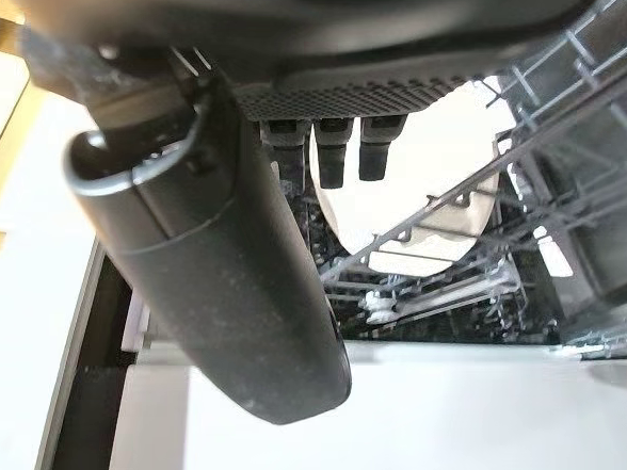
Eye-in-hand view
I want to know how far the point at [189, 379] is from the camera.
8.0 inches
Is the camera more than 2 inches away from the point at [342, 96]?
yes
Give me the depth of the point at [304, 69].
2.0 inches
